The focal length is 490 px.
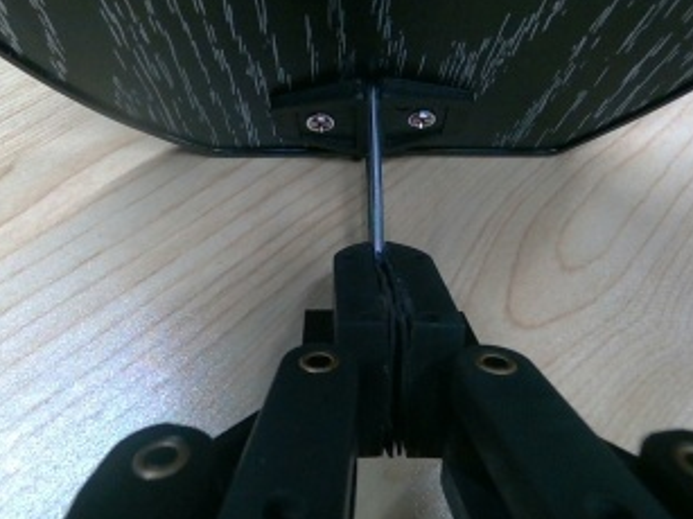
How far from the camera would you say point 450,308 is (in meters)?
0.08

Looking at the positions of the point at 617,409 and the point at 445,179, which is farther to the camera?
the point at 445,179

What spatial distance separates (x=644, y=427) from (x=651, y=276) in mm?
38

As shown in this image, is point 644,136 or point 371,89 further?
point 644,136

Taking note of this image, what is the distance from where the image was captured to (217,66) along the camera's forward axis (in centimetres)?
9.9

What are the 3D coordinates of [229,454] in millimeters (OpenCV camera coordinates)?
(-15, 25, 62)

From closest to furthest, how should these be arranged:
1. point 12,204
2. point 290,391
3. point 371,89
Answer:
point 290,391, point 371,89, point 12,204

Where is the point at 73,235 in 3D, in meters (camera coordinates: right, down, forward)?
(-0.070, -0.006, 0.122)

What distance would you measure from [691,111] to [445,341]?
0.13 metres

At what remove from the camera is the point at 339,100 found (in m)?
0.09

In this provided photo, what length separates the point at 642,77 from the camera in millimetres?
104

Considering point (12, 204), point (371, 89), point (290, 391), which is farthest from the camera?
point (12, 204)

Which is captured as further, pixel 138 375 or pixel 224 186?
pixel 224 186

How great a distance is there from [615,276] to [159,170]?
0.397 ft

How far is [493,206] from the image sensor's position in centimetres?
13.0

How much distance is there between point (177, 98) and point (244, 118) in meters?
0.02

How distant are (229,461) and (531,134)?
10.8cm

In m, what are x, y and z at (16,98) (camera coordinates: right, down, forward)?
(-0.103, -0.050, 0.148)

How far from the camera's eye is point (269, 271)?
0.389ft

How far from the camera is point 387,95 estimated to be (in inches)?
3.47

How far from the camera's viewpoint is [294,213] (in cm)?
12.8

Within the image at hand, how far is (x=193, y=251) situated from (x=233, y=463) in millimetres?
69

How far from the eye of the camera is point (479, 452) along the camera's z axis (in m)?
0.06
